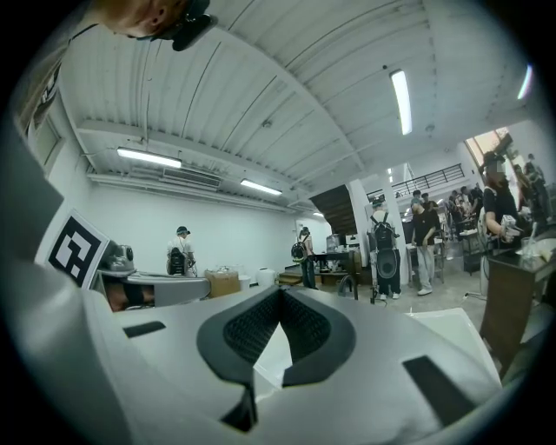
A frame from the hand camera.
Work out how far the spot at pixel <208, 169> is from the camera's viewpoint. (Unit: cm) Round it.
About 255 centimetres
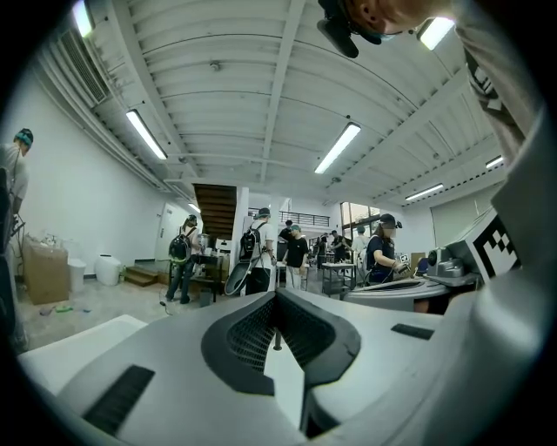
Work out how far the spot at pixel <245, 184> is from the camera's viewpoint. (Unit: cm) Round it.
About 318 centimetres
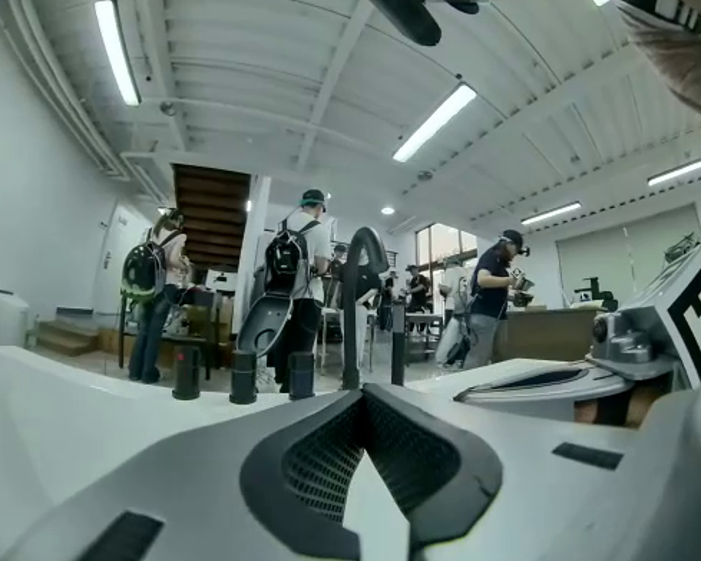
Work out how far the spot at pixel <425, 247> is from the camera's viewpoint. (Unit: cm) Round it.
About 550 centimetres
